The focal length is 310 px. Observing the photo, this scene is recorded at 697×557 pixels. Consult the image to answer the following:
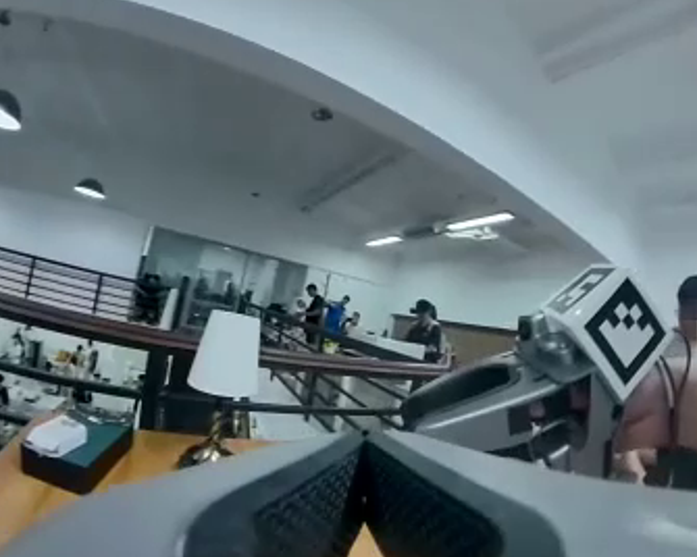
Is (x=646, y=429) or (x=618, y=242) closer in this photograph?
(x=646, y=429)

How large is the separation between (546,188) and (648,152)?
2.079 m

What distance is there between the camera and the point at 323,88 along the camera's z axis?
1.318m

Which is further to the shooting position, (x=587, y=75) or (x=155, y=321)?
(x=155, y=321)

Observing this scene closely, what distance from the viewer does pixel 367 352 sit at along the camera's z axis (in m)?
2.135

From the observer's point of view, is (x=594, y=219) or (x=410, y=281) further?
(x=410, y=281)

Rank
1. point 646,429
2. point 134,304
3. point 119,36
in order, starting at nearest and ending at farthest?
1. point 646,429
2. point 119,36
3. point 134,304

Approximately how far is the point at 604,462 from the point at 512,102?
2.496m

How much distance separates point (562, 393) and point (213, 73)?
4071mm

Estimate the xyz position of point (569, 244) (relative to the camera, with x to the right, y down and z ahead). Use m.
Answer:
(2.006, -0.318, 2.475)

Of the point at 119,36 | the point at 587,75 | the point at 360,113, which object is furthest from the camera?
the point at 119,36

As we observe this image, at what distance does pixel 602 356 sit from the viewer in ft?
0.512

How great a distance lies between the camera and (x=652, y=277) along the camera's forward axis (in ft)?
10.145

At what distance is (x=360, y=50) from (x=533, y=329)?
1.616 metres

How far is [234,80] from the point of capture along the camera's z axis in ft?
10.215

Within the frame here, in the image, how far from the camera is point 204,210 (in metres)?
5.461

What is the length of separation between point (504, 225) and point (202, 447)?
16.107 ft

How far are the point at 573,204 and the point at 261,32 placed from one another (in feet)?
8.367

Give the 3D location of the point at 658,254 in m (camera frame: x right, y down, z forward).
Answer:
(4.074, -0.324, 3.061)

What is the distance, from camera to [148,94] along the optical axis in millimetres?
3372

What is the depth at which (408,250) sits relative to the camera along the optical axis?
260.73 inches

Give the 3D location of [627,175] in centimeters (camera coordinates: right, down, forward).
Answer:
(343.0, -129.3, 296.3)

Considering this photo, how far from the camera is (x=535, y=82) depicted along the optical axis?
210.7 cm
